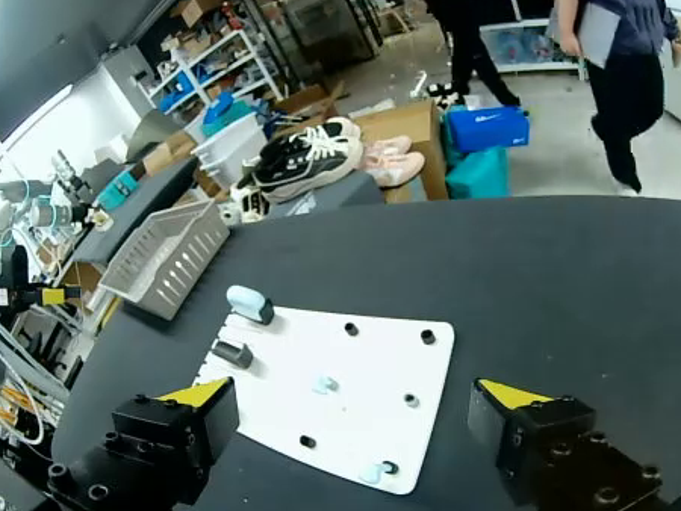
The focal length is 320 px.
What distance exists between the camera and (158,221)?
740 mm

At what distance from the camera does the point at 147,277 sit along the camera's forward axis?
2.256ft

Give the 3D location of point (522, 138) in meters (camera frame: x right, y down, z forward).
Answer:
(0.751, -0.498, 1.110)

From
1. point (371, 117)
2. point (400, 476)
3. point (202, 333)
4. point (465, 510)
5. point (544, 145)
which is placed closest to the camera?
point (465, 510)

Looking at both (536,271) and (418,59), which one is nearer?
(536,271)

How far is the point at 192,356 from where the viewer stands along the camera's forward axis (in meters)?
0.410

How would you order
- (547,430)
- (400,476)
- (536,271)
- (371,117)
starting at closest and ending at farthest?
(547,430)
(400,476)
(536,271)
(371,117)

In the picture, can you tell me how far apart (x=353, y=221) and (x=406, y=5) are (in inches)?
223.80

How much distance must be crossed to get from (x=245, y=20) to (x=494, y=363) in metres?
3.721

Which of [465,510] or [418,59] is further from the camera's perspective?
[418,59]

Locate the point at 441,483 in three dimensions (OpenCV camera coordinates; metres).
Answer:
(0.075, 0.174, 0.190)

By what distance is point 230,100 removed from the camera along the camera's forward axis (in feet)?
7.802

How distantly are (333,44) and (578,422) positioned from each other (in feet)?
16.100

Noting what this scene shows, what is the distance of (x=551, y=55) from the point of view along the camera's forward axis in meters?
1.934

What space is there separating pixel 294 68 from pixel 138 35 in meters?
2.990

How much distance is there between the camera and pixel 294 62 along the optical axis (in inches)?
124.78

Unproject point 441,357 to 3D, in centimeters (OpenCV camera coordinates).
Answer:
(8.7, 8.9, 25.8)

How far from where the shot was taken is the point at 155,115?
11.348 feet

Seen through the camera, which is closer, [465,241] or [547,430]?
[547,430]

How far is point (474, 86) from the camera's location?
240.9 cm

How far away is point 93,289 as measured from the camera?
2.623 meters

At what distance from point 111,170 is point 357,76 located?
3.634 metres

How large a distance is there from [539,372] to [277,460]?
0.251 meters
